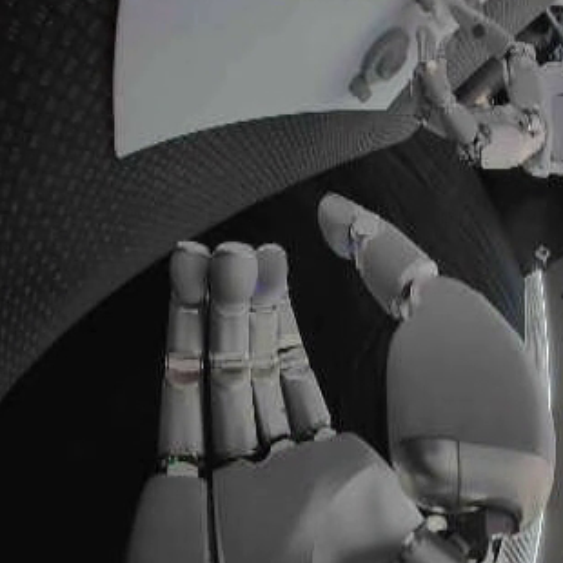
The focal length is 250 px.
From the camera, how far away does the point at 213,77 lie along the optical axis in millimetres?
132

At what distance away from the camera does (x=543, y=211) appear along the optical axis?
201.6 centimetres

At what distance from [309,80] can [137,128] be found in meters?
0.144

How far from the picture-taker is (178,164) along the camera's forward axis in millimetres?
177

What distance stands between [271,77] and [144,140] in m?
0.095

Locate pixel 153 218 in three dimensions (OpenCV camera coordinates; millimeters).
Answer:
(-114, -44, 203)

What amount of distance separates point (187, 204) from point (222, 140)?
0.063 m

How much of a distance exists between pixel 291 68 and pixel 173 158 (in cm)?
10.3

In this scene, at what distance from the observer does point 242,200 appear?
0.307m

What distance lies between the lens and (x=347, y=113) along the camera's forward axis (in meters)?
0.300

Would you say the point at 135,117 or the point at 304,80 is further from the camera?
the point at 304,80

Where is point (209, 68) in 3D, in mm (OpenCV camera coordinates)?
(-47, -99, 124)

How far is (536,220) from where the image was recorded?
2188 mm

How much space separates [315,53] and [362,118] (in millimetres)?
217

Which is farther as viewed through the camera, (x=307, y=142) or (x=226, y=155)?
(x=307, y=142)

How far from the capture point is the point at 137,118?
0.119 m

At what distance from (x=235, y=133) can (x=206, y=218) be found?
4.01 inches

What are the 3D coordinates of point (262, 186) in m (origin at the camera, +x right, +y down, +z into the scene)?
(-0.027, -0.099, 0.316)

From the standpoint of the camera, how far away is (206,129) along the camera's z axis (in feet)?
0.554

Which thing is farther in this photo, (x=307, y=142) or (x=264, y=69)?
(x=307, y=142)

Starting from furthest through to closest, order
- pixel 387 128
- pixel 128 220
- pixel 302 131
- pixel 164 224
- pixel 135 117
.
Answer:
pixel 387 128 > pixel 302 131 > pixel 164 224 > pixel 128 220 > pixel 135 117

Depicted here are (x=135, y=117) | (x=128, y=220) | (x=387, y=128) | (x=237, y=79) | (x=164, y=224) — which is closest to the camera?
(x=135, y=117)

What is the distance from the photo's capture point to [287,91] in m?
0.189
